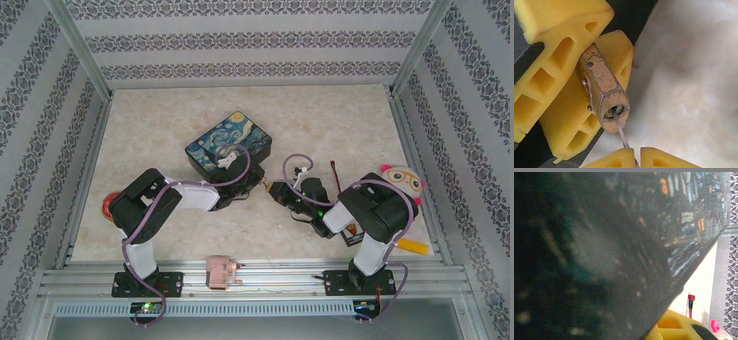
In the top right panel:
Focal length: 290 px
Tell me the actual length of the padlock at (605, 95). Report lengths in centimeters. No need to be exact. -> That's around 3 cm.
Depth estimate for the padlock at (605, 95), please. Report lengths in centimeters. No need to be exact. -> I'd estimate 10 cm.
